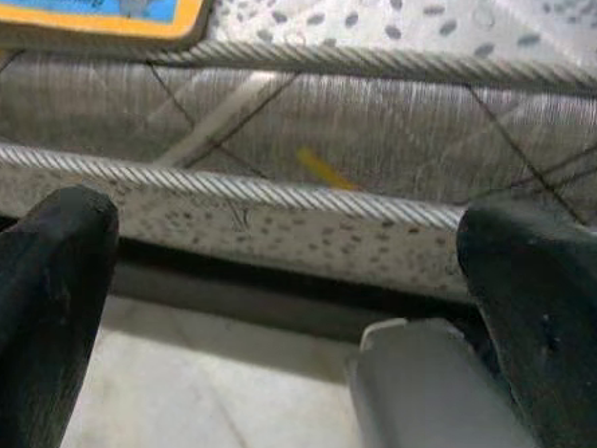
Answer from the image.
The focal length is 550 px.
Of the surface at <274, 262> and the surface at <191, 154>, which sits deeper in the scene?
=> surface at <274, 262>
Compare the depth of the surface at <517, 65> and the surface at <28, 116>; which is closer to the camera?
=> surface at <517, 65>
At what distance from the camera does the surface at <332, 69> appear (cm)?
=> 22.5
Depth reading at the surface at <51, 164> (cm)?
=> 29.2
